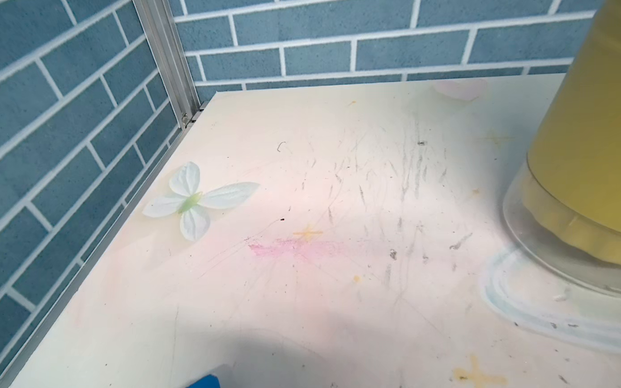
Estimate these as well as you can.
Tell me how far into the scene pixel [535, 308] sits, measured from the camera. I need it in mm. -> 199 millimeters
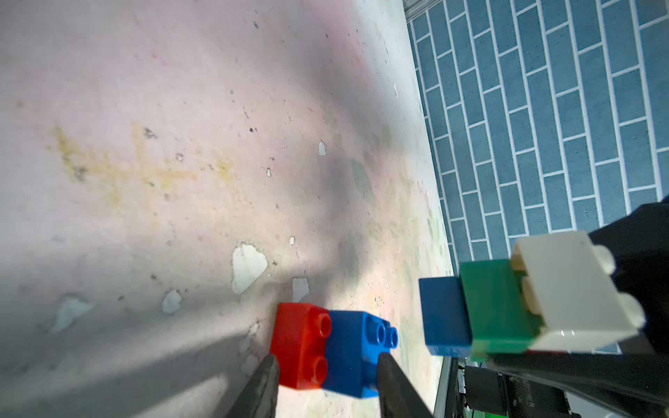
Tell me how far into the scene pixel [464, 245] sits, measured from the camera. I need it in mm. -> 655 millimeters
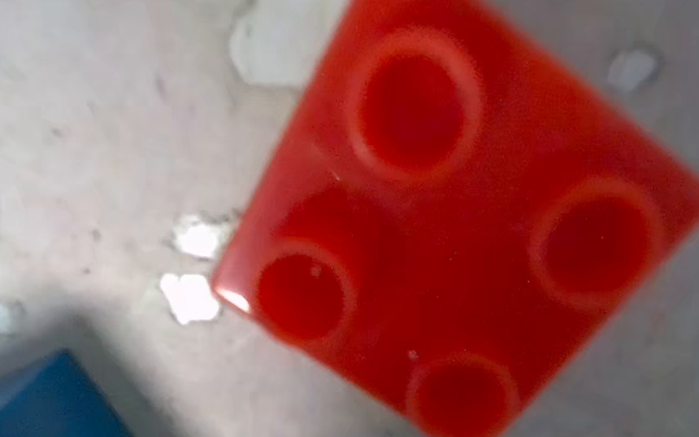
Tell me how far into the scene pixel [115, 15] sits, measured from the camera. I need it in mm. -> 66 millimeters
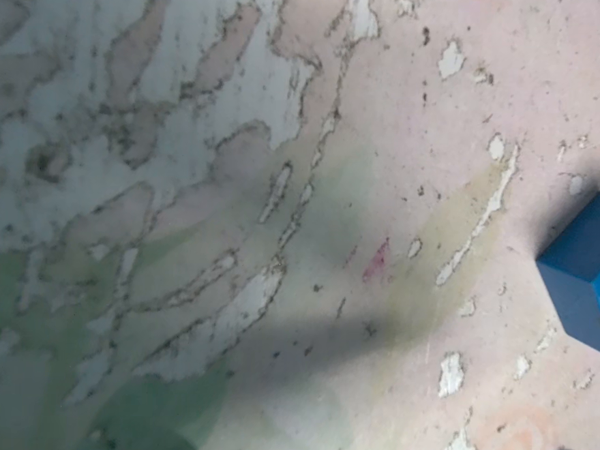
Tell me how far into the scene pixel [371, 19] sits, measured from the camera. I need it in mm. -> 91 millimeters
